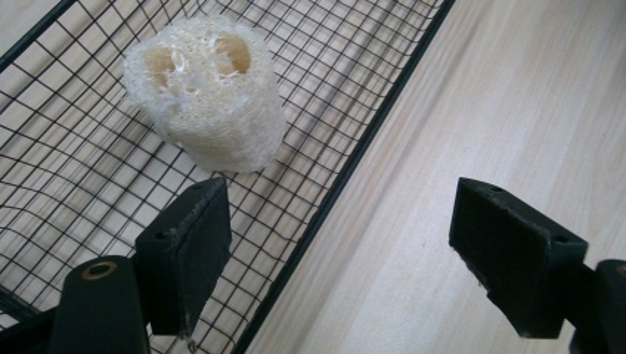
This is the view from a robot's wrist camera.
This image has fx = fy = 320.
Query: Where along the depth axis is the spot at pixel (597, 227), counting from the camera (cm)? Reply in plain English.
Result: The depth is 22.1 centimeters.
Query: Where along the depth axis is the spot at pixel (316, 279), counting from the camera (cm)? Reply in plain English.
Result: The depth is 19.7 centimeters.
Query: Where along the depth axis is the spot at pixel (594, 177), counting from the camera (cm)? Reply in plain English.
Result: The depth is 23.0 centimeters.
